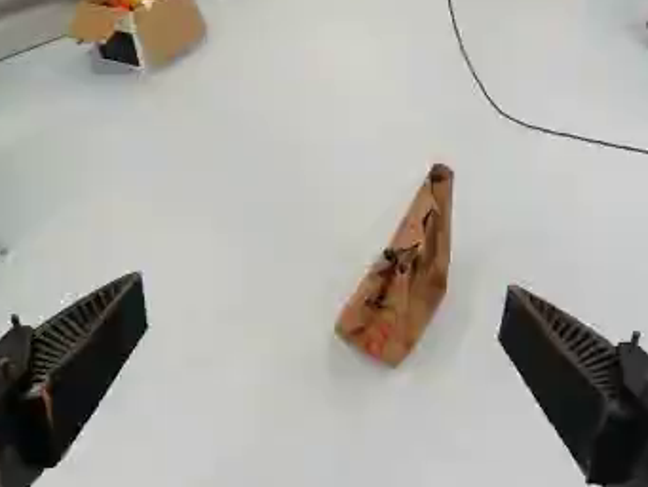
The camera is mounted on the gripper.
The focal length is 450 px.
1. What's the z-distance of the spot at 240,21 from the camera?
It's roughly 2.52 m from the lens.
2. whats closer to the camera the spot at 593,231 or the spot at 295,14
The spot at 593,231 is nearer.
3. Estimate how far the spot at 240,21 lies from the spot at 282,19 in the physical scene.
Around 0.25 m.
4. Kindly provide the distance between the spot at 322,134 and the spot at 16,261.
Around 1.10 m, point to point.
